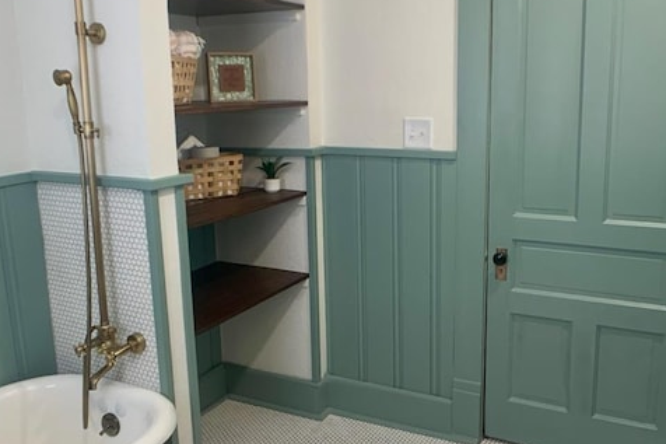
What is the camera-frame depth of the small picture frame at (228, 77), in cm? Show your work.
Opposite edges: (230, 53), (230, 102)
Real span across the view ≈ 19.3 cm
Apparent span = 102 − 53 = 49 px
Focal length ≈ 640 px
Depth = focal length × real span ÷ apparent span = 640 × 19.3 ÷ 49 = 252.1 cm
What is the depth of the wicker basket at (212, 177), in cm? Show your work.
Opposite edges: (180, 169), (243, 169)
Real span across the view ≈ 24.8 cm
Apparent span = 243 − 180 = 63 px
Depth = focal length × real span ÷ apparent span = 640 × 24.8 ÷ 63 = 251.9 cm
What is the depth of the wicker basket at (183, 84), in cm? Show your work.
Opposite edges: (184, 56), (184, 104)
Real span across the view ≈ 15.7 cm
Apparent span = 104 − 56 = 48 px
Depth = focal length × real span ÷ apparent span = 640 × 15.7 ÷ 48 = 209.3 cm
